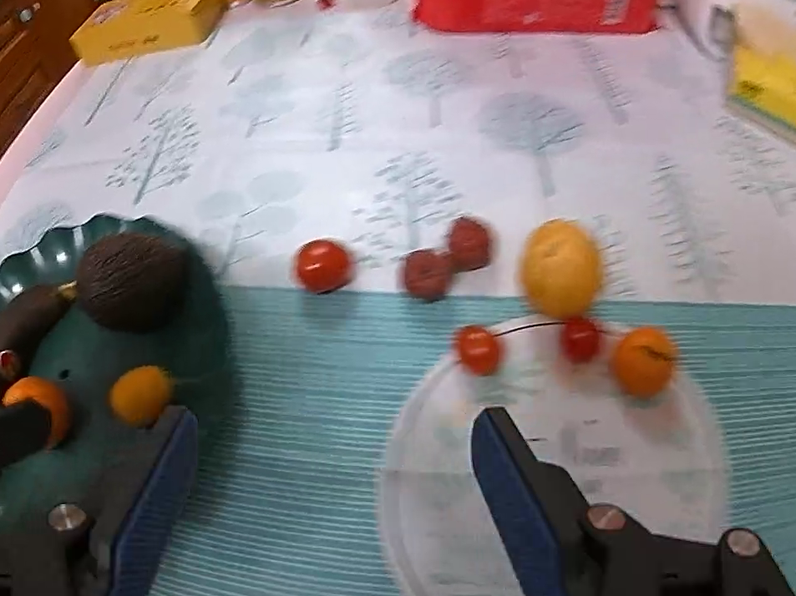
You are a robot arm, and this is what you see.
Q: how far is it the dark green wavy plate seen at <200, 316> to the small orange seen at <644, 360>
Measure in inches.
A: 10.1 inches
Q: how far is it the yellow fruit seen at <560, 268> to the brown avocado seen at <133, 285>
Measure in inches.
A: 9.6 inches
Q: how far is it the small yellow-orange fruit seen at <141, 396> to the tomato seen at <322, 266>
Measure in inches.
A: 5.1 inches
